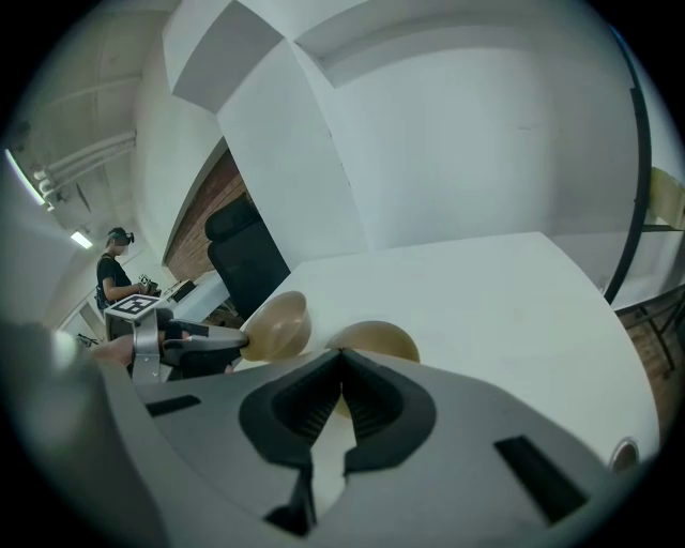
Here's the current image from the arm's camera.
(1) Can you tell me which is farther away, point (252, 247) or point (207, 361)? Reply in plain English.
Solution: Point (252, 247) lies farther out.
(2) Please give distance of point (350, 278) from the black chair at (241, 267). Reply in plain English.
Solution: Around 68.6 centimetres.
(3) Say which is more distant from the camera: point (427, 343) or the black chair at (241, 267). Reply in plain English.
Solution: That would be the black chair at (241, 267).
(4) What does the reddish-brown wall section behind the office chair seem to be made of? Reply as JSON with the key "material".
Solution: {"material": "brick"}
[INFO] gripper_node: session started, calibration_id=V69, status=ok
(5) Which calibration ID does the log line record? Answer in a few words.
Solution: V69
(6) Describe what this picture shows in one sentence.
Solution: A wide-angle view from a gripper shows two tan, rounded bowl-like objects on a white table, with another gripper at the left and a person standing in the background.
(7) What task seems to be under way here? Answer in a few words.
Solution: Handling bowl-like objects with grippers
